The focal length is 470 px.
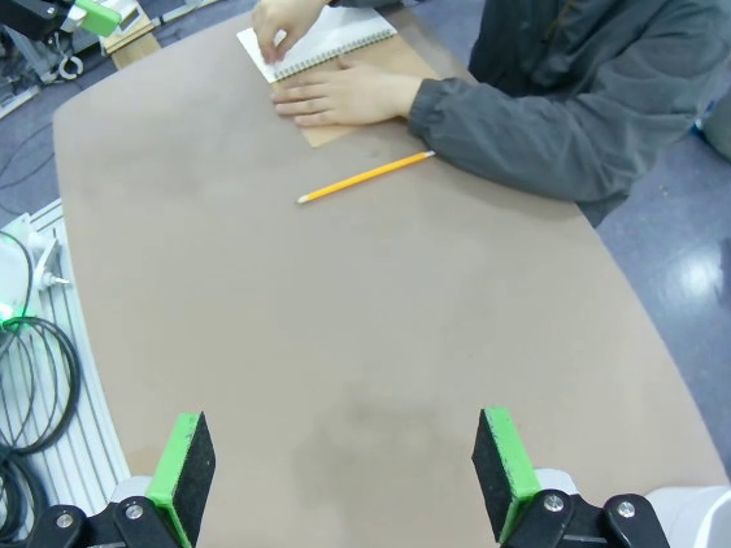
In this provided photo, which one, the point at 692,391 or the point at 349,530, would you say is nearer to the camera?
the point at 349,530

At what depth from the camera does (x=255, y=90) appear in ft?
2.021

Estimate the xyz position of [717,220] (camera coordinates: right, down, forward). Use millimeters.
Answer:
(1420, -229, 1520)

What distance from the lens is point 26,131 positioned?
1775 millimetres

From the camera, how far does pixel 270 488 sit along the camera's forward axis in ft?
1.398

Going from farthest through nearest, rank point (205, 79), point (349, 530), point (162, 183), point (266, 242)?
1. point (205, 79)
2. point (162, 183)
3. point (266, 242)
4. point (349, 530)

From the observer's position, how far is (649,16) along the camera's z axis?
391mm

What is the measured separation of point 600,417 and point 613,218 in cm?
129.9

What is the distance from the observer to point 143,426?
0.449 metres

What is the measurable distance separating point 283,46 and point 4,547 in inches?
33.50

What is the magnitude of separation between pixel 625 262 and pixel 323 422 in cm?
138.8

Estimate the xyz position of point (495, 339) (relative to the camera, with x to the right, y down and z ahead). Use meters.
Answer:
(0.136, 0.068, 0.478)

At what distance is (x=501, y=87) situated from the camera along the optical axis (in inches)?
27.09

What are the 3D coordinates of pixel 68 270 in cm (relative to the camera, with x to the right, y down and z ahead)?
(-49.5, -0.9, 67.8)

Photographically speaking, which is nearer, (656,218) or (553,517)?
(553,517)

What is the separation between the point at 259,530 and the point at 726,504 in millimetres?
455

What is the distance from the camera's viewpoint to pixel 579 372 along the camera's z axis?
0.461 m

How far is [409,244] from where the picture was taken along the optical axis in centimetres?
52.0

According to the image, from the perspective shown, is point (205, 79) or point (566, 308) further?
point (205, 79)

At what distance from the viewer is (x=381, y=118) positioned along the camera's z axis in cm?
56.8

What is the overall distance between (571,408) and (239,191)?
0.452 metres

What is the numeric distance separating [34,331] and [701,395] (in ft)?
6.026

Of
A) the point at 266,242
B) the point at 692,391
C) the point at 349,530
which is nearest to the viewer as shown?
the point at 349,530
